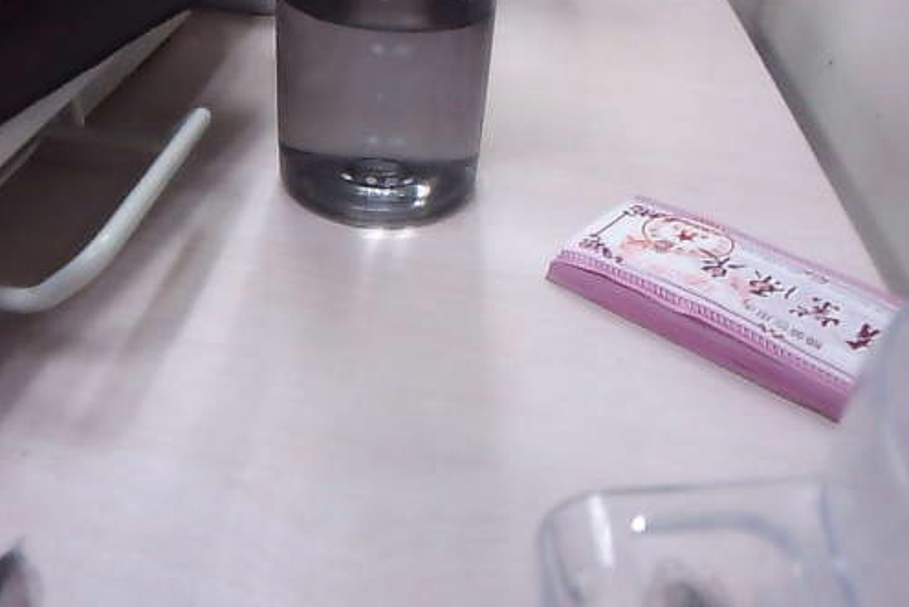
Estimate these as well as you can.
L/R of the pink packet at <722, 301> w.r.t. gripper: Right.
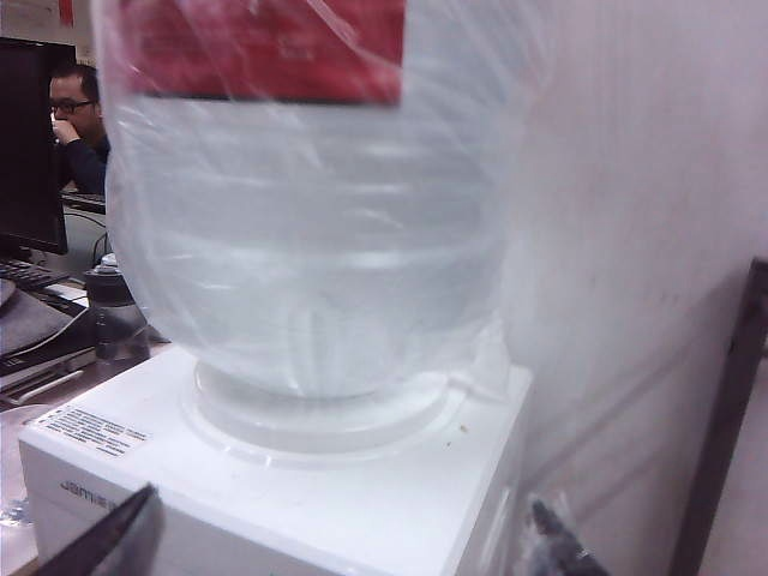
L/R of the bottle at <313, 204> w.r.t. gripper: Left.
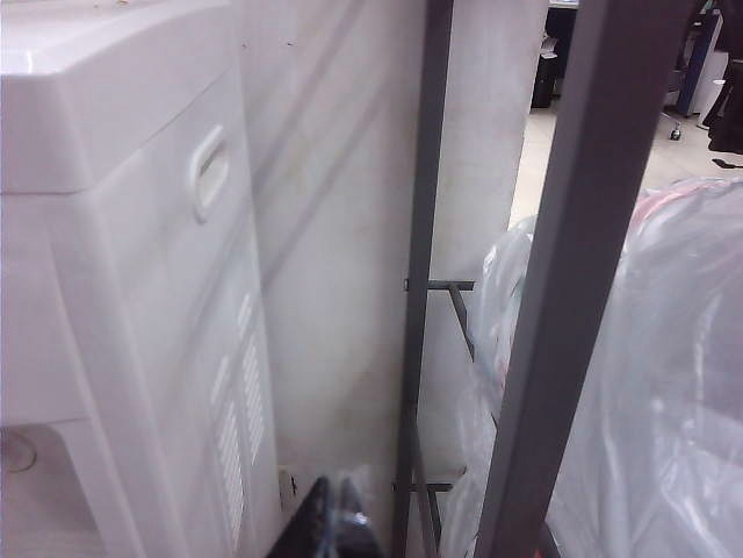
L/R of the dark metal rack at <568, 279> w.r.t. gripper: Right.
